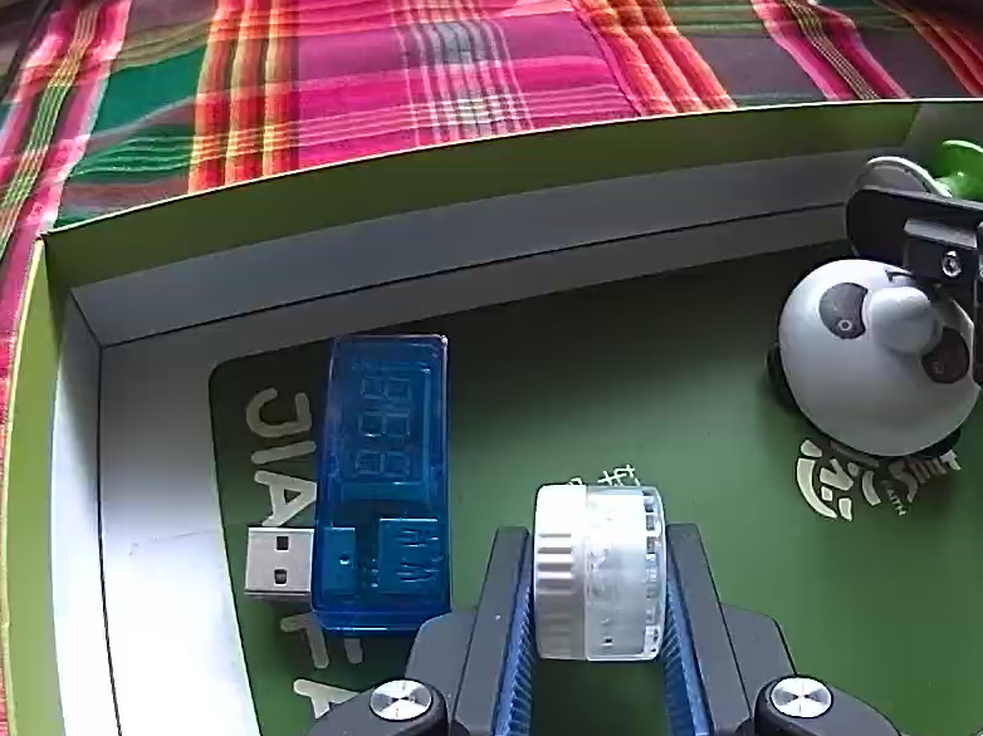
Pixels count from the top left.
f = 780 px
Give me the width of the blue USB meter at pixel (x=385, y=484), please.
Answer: 0.021m
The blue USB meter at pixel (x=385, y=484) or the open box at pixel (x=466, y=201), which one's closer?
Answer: the blue USB meter
